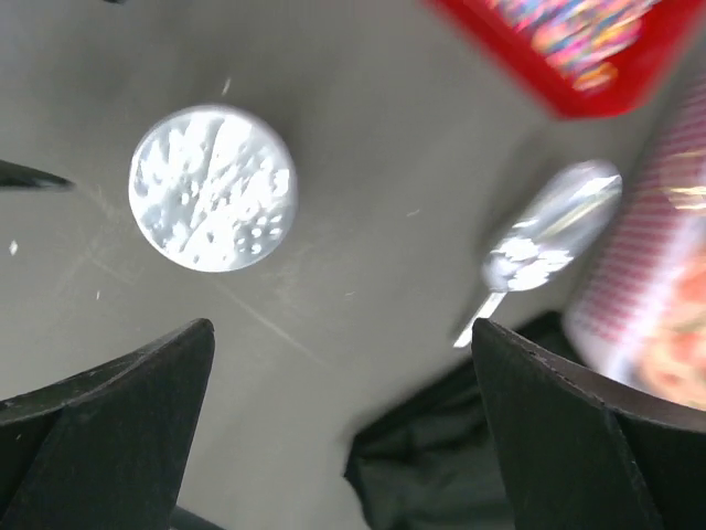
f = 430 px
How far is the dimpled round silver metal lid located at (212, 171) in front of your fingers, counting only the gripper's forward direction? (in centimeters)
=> 10.0 cm
